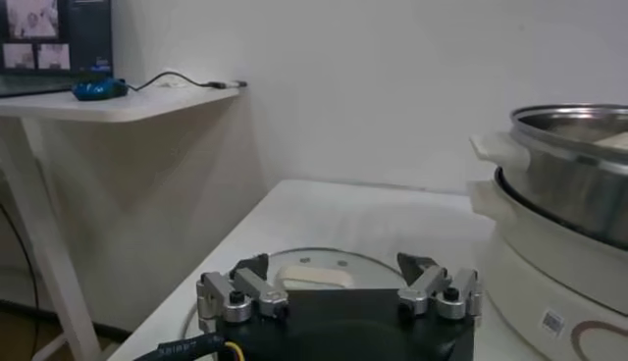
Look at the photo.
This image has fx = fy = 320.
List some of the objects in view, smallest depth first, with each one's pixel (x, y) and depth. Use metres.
1. stainless steel steamer pot: [569, 162]; 0.258 m
2. white electric cooker: [564, 290]; 0.280 m
3. blue computer mouse: [108, 88]; 0.522 m
4. white desk: [381, 224]; 0.574 m
5. white desk: [24, 177]; 0.792 m
6. computer monitor: [37, 36]; 0.799 m

